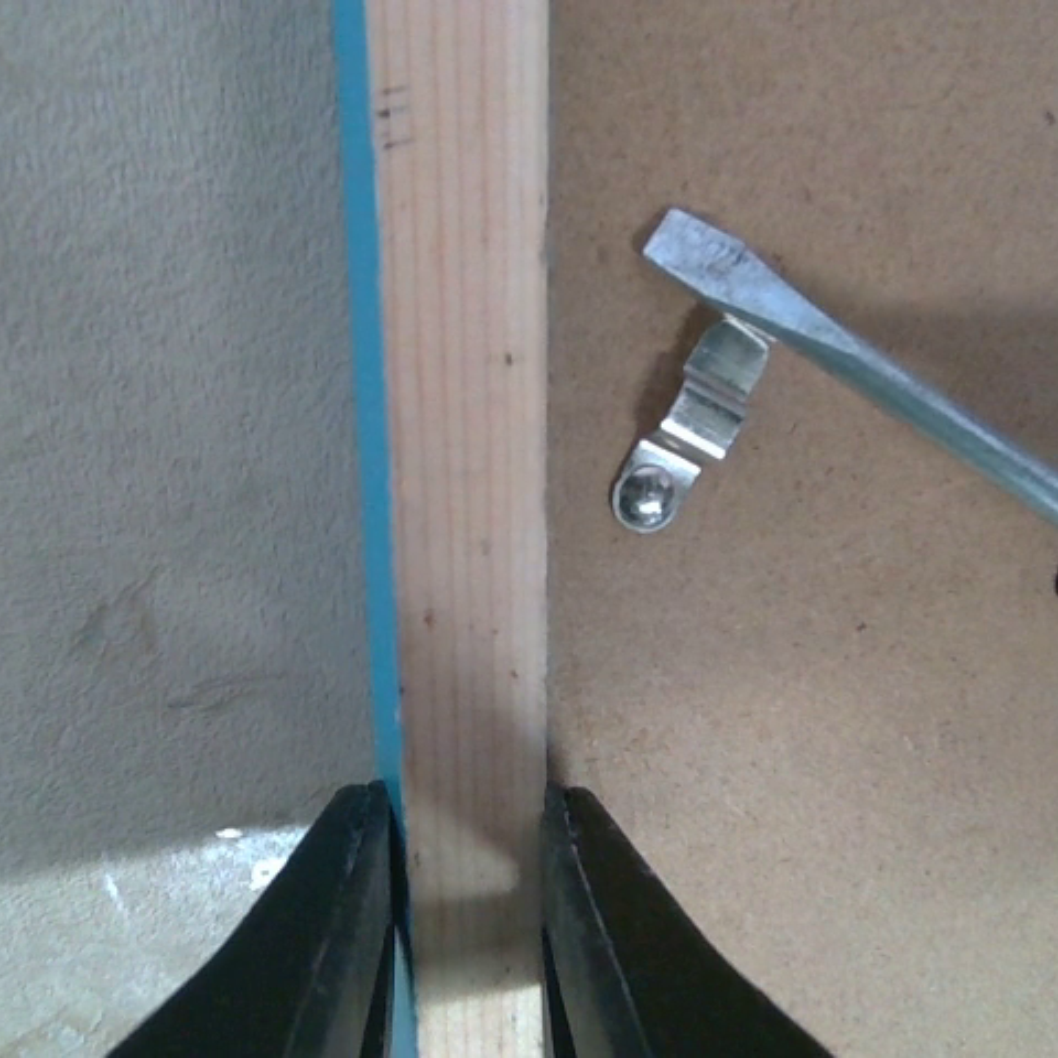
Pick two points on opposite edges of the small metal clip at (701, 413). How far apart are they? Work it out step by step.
Real size ≈ 2.4 cm
Edge pixels: (633, 528), (752, 330)
Size in pixels = √((752 - 633)² + (528 - 330)²) = 231 px
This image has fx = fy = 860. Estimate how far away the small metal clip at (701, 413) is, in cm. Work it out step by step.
Depth = focal length × real size / size in pixels = 860 × 2.4 / 231 = 8.9 cm
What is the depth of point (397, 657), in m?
0.077
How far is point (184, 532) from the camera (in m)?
0.089
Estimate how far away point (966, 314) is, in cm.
9.4
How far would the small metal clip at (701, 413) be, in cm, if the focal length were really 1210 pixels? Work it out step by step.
Depth = focal length × real size / size in pixels = 1210 × 2.4 / 231 = 12.6 cm
